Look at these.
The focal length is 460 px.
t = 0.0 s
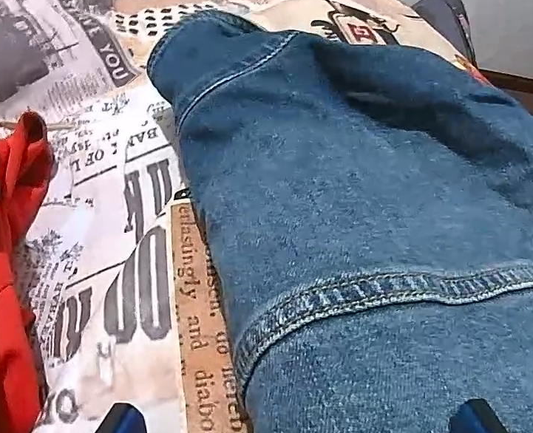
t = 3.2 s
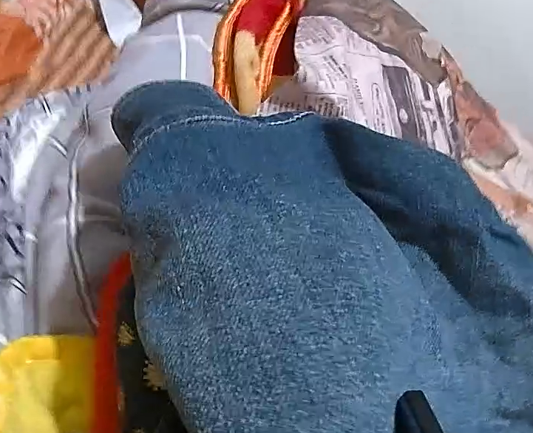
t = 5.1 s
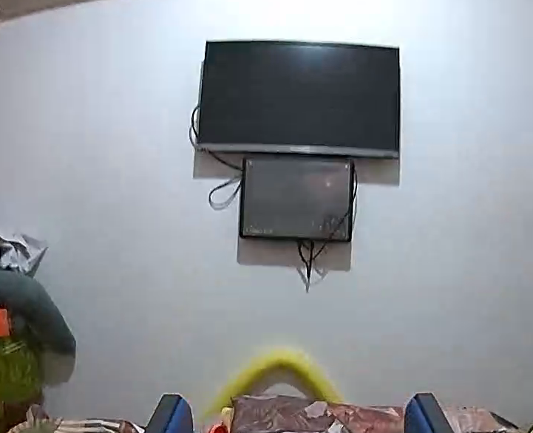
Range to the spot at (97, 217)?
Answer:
1657 mm
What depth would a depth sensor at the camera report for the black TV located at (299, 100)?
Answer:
1549 mm
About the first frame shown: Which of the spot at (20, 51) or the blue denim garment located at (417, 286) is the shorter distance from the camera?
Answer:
the blue denim garment located at (417, 286)
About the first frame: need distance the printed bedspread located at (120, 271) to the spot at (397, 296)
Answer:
128 mm
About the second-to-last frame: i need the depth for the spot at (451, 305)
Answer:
175 mm
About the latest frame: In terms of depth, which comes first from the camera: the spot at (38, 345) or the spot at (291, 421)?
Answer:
the spot at (291, 421)
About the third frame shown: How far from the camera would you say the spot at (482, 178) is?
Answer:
1558 mm
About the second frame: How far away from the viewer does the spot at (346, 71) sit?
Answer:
333 mm
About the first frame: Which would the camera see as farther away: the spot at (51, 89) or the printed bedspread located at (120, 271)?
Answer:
the spot at (51, 89)
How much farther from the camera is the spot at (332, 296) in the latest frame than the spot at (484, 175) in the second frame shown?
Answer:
1054 mm
